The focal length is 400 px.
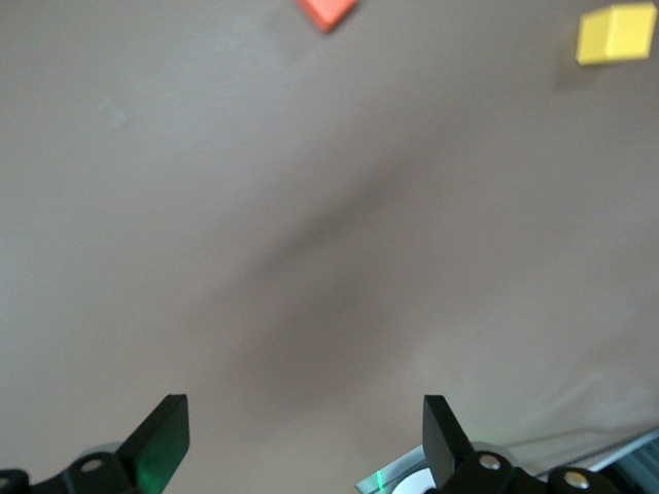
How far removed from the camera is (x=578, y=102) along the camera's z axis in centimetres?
49.0

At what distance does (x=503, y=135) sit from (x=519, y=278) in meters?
0.202

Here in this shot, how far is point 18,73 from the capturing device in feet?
1.327

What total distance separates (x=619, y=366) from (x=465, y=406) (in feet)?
0.861

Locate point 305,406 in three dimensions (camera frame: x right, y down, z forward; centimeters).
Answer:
(-4.1, 22.7, 58.6)

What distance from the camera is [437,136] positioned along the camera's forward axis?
0.482 metres

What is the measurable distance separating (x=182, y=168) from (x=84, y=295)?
0.205 meters

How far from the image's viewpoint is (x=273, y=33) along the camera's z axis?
42.3 centimetres

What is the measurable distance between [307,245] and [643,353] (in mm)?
577

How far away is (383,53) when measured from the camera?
443 mm

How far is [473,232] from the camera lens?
0.529 m

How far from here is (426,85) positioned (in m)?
0.461

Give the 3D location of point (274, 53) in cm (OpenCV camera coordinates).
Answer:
(-6.3, -21.5, 42.9)

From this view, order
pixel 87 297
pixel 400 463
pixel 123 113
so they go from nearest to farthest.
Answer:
pixel 123 113, pixel 87 297, pixel 400 463

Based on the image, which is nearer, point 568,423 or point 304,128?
point 304,128

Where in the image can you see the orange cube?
(327, 11)

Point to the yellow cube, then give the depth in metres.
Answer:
(615,33), 0.425 metres

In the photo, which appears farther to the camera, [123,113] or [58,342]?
[58,342]

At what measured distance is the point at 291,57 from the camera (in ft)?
1.419
